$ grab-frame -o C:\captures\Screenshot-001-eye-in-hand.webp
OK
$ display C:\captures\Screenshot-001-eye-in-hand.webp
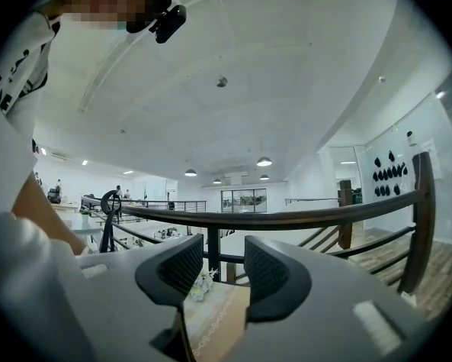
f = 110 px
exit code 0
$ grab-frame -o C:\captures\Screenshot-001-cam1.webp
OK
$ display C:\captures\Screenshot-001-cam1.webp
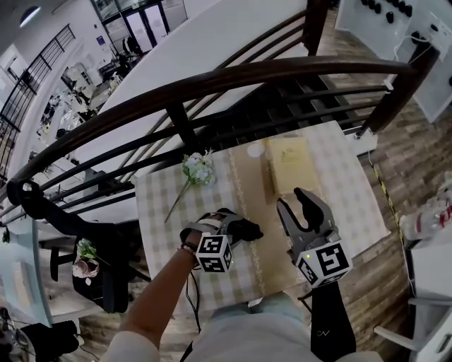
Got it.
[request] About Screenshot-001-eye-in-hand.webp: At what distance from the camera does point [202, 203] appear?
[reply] Looks like 21.2 ft.
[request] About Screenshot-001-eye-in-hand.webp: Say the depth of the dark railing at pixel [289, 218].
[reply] About 1.4 ft from the camera.
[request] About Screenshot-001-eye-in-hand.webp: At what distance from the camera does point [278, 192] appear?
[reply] It's roughly 19.0 ft from the lens.
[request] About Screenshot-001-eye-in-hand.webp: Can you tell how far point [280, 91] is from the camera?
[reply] Point [280, 91] sits about 7.2 ft away.
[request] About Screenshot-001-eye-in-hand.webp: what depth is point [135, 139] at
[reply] I'd say 10.7 ft.
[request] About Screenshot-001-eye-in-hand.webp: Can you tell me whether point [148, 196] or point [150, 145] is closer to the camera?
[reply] Point [150, 145].
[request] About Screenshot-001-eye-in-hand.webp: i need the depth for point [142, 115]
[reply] That's 8.5 ft.
